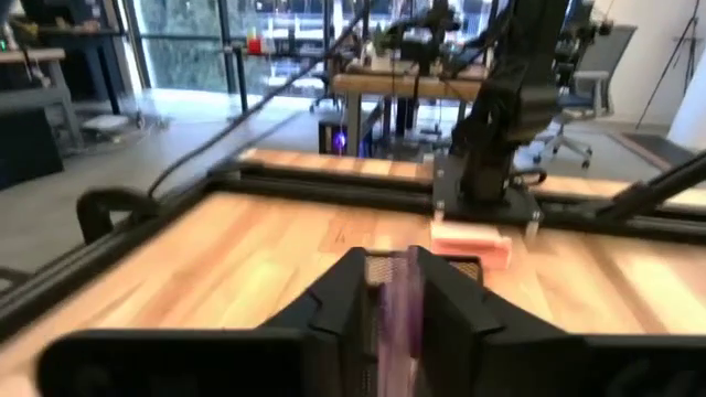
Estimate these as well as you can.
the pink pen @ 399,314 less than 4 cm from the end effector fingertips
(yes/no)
Yes.

